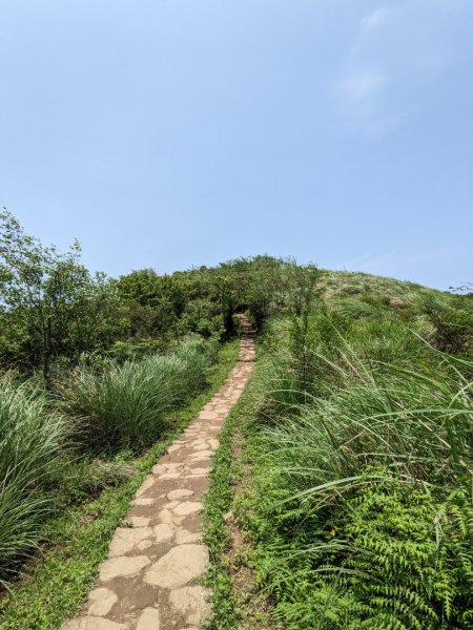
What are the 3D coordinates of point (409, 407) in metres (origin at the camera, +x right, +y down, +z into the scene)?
(1.29, 0.69, 2.49)

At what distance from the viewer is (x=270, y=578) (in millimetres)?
2195

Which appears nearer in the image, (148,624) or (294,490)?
(148,624)

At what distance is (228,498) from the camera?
3.24 metres

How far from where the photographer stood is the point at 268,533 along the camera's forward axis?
8.36 ft

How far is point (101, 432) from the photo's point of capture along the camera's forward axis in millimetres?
4492

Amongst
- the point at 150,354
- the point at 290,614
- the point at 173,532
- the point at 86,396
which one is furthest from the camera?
the point at 150,354

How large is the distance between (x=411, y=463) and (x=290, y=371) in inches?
110

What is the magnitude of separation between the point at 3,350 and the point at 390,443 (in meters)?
6.34

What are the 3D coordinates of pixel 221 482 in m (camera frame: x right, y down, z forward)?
(-0.16, 1.76, 3.51)

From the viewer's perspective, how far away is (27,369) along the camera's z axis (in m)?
6.23

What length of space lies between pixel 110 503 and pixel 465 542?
9.80ft

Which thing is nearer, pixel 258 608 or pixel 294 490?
pixel 258 608

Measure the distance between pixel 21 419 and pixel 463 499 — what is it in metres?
3.85

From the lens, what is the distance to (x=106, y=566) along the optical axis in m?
2.45

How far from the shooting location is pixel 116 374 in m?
5.21

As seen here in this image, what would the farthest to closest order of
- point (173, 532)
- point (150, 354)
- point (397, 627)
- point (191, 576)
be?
point (150, 354) → point (173, 532) → point (191, 576) → point (397, 627)

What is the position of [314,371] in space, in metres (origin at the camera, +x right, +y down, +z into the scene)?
(1.10, 0.79, 4.70)

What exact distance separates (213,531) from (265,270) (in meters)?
13.7

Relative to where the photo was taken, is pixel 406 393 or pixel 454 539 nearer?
pixel 454 539

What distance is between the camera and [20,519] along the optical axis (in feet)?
9.26

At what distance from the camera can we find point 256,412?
5.12m

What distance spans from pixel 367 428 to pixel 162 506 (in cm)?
214
